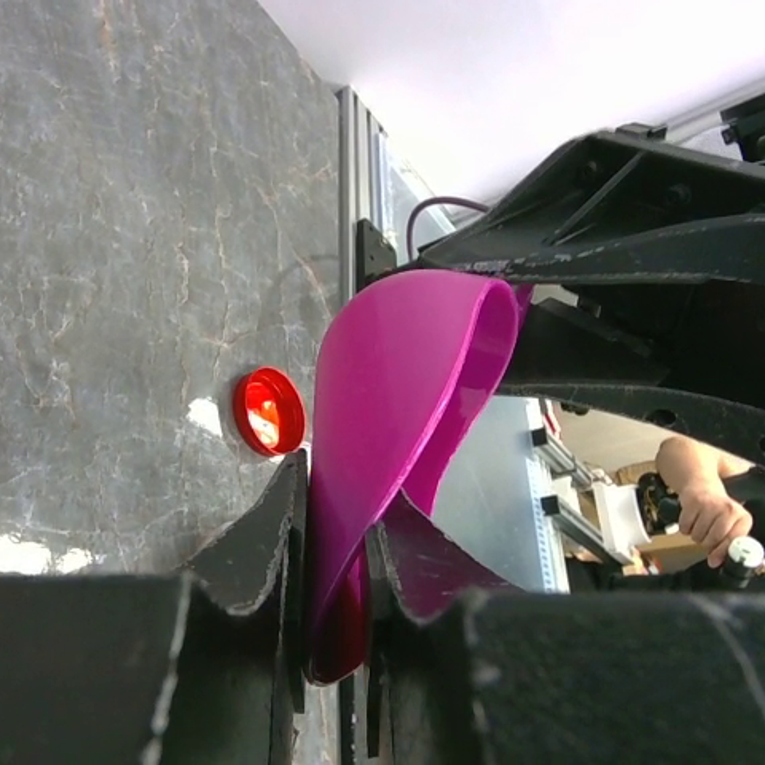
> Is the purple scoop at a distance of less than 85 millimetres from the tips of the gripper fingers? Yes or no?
Yes.
